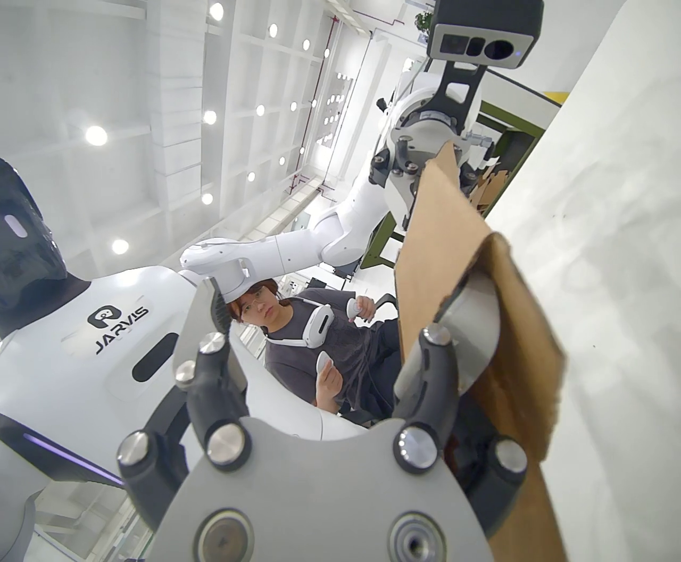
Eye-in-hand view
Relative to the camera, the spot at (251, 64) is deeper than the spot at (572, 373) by four hundred thirty-eight centimetres.
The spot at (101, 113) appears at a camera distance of three hundred twenty-seven centimetres.
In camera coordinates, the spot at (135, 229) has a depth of four hundred eleven centimetres.
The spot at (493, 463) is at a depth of six centimetres.
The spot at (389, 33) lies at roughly five hundred thirty-five centimetres from the camera.
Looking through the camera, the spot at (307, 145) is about seven hundred thirty-two centimetres away.
